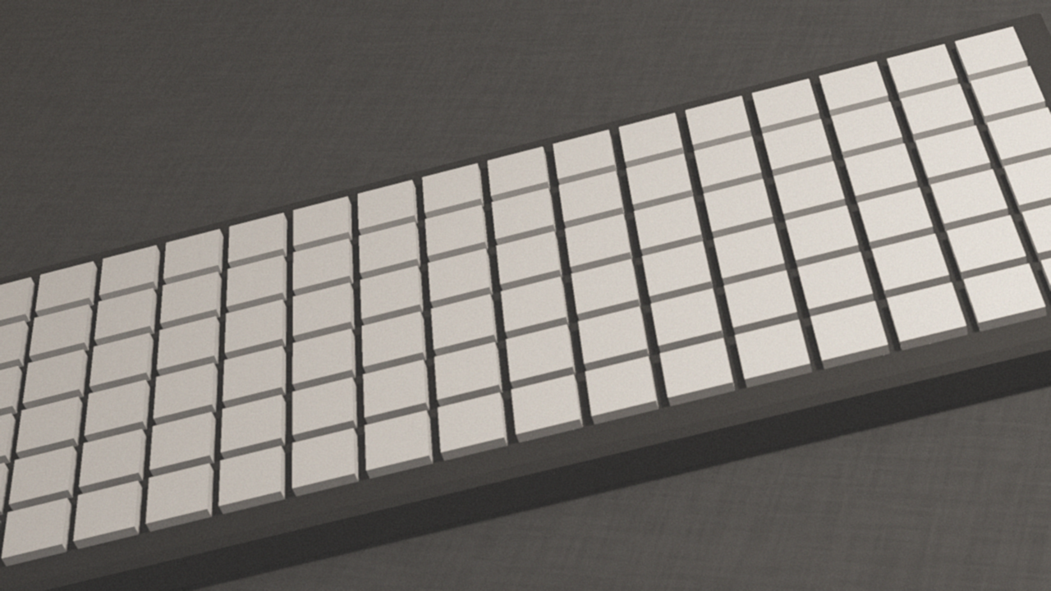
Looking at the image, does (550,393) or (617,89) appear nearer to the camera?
(550,393)

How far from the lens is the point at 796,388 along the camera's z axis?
54.3 cm

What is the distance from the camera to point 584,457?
1.793 ft

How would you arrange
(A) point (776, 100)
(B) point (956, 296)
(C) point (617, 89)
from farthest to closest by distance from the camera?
(C) point (617, 89)
(A) point (776, 100)
(B) point (956, 296)

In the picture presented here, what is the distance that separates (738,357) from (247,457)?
4.94 inches

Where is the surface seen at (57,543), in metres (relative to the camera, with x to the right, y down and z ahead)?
(-0.116, 0.062, 0.565)

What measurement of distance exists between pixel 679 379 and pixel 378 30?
0.225m

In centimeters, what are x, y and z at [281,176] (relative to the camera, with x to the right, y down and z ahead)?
(-7.4, -3.6, 68.6)

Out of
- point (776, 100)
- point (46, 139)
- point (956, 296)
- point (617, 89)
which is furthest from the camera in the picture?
point (46, 139)

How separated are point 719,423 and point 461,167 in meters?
0.136

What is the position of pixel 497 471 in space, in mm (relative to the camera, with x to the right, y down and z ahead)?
(-7, 43, 549)

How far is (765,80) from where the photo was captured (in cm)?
66.0

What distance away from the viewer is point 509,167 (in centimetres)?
63.2

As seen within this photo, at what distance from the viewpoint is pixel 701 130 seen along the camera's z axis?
0.622m

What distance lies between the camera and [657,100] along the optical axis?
666mm

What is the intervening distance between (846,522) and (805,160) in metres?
0.115

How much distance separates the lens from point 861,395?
0.539 metres

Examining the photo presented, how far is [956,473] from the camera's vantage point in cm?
52.9

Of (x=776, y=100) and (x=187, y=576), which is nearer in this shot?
(x=187, y=576)

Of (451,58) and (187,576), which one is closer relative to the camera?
(187,576)

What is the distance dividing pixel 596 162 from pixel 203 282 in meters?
0.114

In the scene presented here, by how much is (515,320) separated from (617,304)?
2.7 cm

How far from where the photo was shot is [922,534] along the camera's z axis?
518 millimetres
